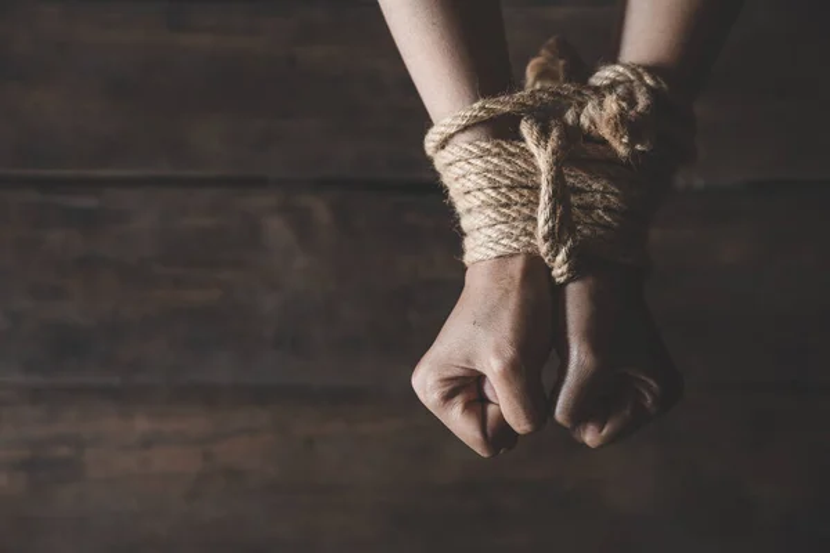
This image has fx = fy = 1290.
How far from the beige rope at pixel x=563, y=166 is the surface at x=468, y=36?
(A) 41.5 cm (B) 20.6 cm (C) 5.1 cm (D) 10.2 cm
D
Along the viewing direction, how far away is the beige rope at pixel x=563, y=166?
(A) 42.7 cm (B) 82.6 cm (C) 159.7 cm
B
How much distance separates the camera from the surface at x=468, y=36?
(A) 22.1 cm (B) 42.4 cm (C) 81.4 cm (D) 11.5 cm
C
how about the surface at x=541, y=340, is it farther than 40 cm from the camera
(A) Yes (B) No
A
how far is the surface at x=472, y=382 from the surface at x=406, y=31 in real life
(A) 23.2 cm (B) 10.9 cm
A
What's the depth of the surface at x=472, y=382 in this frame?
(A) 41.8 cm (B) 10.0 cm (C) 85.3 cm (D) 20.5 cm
C
